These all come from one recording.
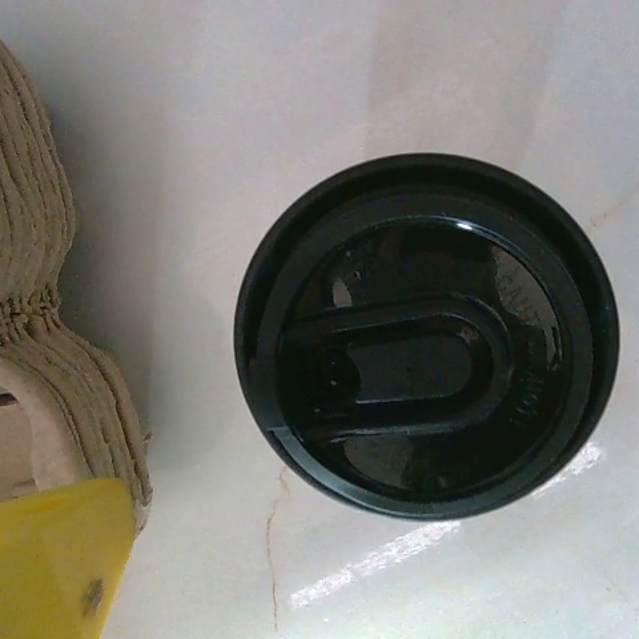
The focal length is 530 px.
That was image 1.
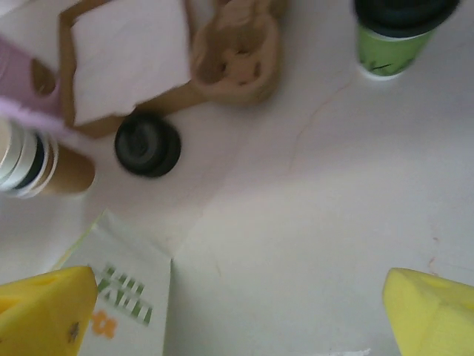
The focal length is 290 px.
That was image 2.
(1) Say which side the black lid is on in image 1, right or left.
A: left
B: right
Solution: B
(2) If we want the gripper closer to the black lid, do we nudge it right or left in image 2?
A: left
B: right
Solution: B
